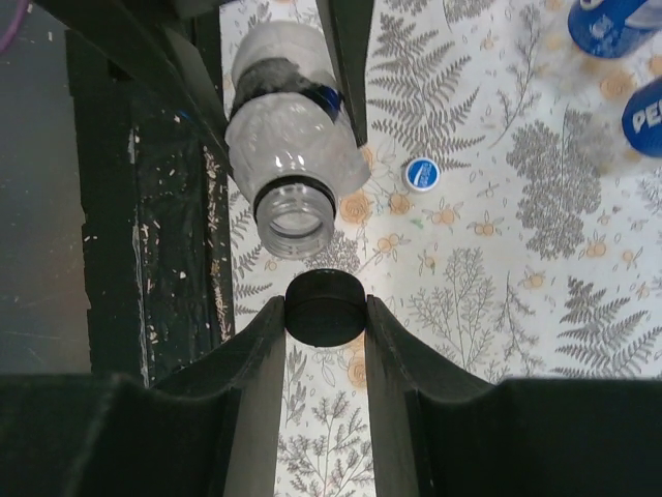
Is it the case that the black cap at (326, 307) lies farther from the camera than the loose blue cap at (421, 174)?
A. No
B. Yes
A. No
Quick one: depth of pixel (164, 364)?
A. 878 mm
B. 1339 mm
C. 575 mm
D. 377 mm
D. 377 mm
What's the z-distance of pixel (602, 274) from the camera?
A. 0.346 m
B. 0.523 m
A. 0.346 m
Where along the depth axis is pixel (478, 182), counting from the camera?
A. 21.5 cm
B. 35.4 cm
B. 35.4 cm
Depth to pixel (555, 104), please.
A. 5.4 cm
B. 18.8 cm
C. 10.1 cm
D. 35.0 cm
D. 35.0 cm
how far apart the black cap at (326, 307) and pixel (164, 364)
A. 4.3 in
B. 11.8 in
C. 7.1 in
B. 11.8 in
